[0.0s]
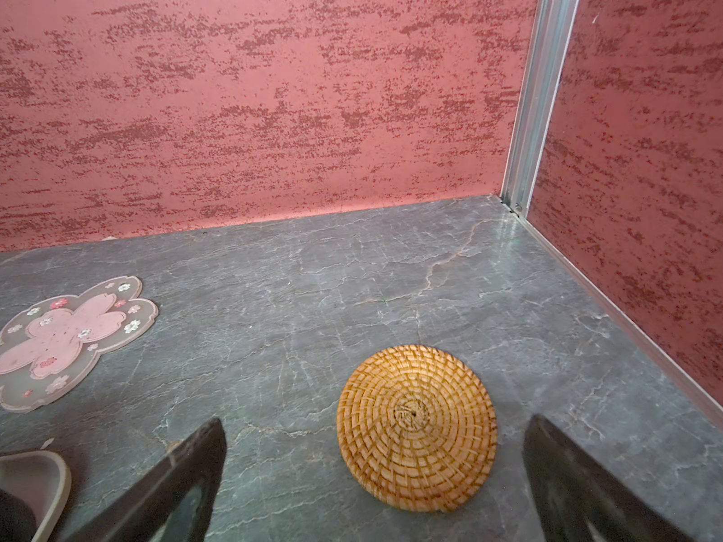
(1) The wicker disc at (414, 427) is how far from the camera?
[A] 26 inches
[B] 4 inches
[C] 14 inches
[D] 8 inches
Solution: D
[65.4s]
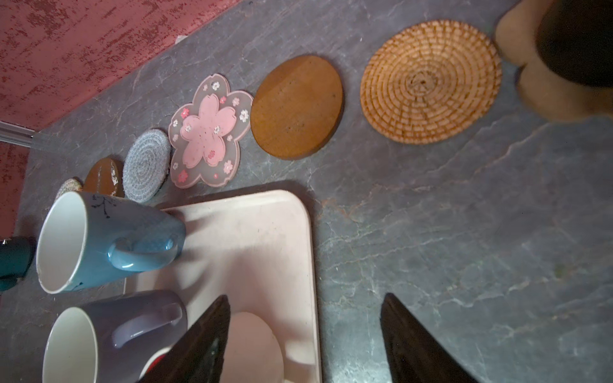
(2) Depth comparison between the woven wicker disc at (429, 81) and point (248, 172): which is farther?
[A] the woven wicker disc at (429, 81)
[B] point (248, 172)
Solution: B
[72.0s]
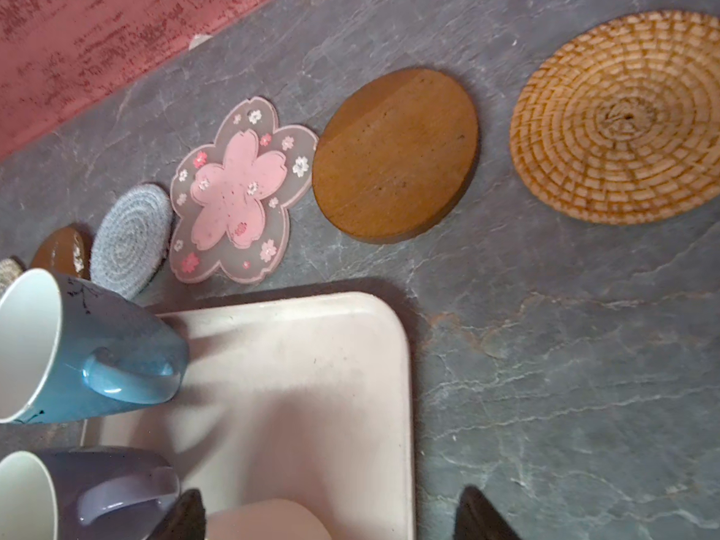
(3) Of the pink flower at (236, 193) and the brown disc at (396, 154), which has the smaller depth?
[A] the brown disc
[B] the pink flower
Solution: A
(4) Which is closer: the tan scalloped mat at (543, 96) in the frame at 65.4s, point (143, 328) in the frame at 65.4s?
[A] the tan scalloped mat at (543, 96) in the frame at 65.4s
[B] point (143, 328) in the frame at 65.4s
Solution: A
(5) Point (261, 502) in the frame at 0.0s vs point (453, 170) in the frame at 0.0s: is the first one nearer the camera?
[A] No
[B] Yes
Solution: B
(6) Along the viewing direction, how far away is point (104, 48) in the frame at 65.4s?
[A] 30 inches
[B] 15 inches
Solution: B
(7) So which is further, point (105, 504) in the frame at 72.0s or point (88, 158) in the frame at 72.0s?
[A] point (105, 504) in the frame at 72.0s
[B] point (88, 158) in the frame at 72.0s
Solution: B
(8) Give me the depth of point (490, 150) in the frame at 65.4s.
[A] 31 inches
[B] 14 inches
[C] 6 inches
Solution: C
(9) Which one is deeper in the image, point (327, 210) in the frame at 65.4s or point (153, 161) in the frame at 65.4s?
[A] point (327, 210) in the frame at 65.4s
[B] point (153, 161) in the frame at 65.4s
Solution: B
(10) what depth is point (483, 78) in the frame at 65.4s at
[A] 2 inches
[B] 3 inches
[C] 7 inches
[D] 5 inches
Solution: C
